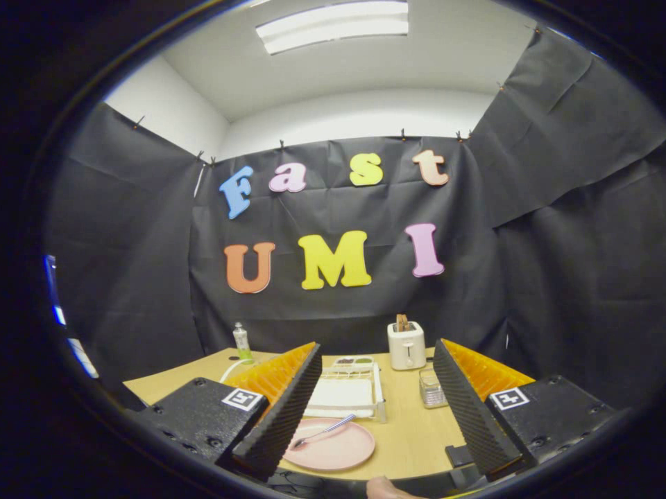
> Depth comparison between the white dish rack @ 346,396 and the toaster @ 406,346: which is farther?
The toaster
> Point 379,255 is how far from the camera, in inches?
About 43.2 inches
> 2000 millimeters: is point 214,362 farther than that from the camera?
No
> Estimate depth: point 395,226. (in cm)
About 111.6 centimeters
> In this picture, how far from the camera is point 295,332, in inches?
About 42.0 inches
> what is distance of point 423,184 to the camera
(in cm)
About 113.6 centimeters
